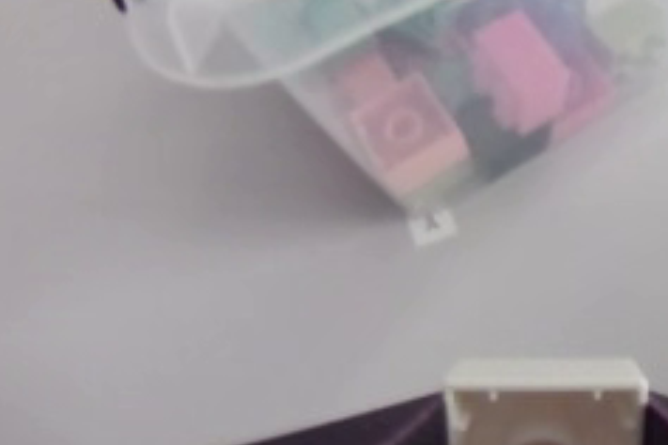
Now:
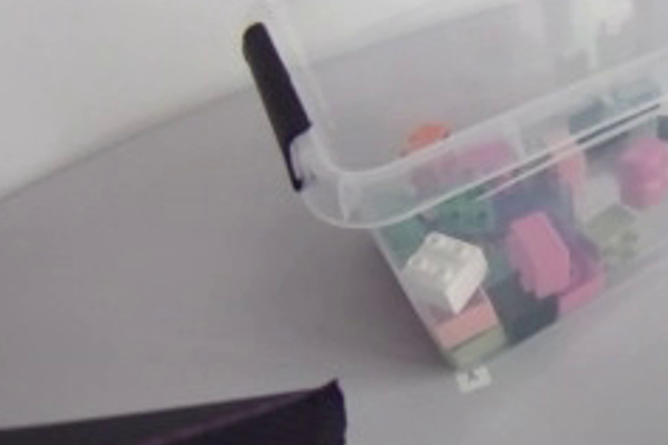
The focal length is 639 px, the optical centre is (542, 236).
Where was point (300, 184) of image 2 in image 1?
[123, 1]
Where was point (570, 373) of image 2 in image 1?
[562, 222]
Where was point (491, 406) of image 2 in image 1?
[455, 264]
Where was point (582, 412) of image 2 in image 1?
[576, 280]
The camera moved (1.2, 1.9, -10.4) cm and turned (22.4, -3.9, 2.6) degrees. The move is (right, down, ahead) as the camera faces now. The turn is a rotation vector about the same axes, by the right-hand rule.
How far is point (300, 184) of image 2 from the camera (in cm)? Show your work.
Match in image 1: (123, 1)
Lens distortion: too large to triangulate
Depth ~ 21.7 cm
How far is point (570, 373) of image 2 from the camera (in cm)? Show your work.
Match in image 1: (562, 222)
Lens distortion: small
Without the rotation = (562, 222) rotated by (-22.4, 3.9, -2.6) degrees = (615, 482)
Shift in y = 482 - 373 = 109 px
Pixels from centre = 482 - 236 = 246 px
Depth = (focal length * move down - pixels from centre * move ahead) / shift = (639 * 1.9 - 246 * (-10.4)) / 109 = (1214.1 - (-2558.4)) / 109 = 3772.5 / 109 = 34.6 cm
